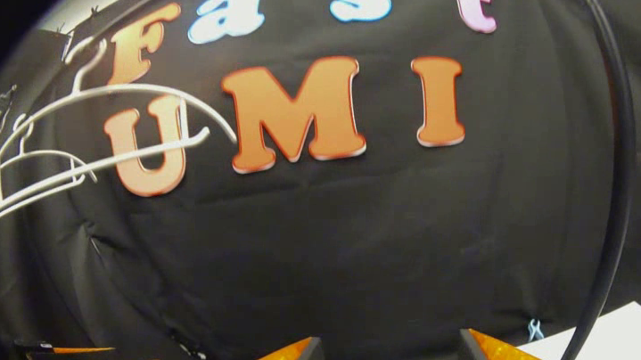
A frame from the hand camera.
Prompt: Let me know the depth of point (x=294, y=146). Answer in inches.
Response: 31.0

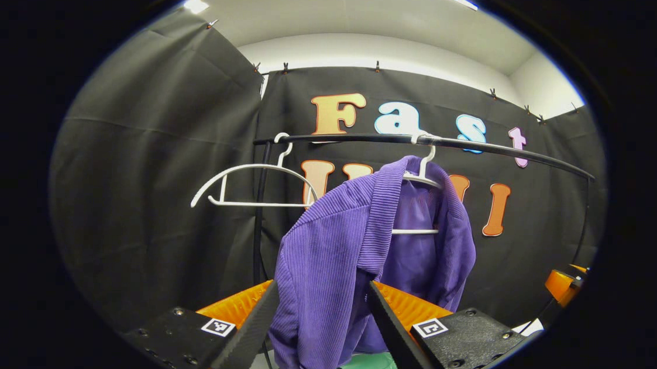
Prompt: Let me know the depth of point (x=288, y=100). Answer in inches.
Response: 38.9

